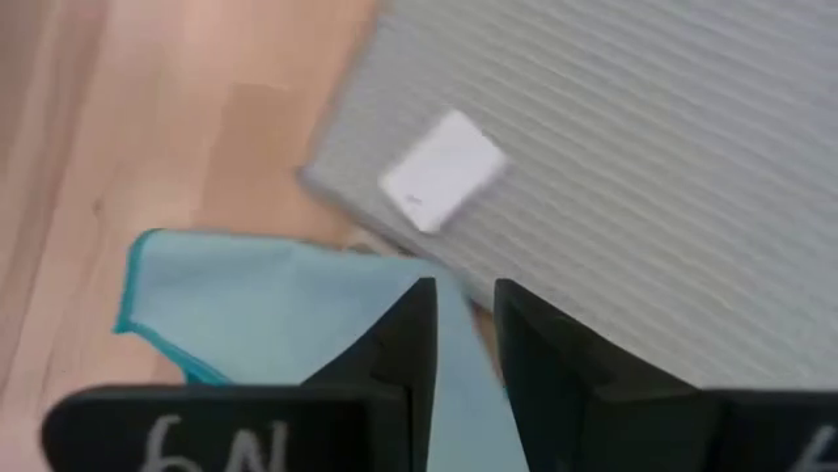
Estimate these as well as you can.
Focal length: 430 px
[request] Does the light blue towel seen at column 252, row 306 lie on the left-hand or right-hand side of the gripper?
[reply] My answer: left.
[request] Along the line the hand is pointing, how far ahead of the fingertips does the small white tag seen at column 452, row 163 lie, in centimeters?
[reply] The small white tag seen at column 452, row 163: 9.2 cm.
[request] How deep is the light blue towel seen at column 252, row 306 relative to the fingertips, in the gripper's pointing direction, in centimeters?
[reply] Approximately 6.6 cm.
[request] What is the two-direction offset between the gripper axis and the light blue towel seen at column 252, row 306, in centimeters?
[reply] It's 8.2 cm left and 3.7 cm down in the gripper's frame.
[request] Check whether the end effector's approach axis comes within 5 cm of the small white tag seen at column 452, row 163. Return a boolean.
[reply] True
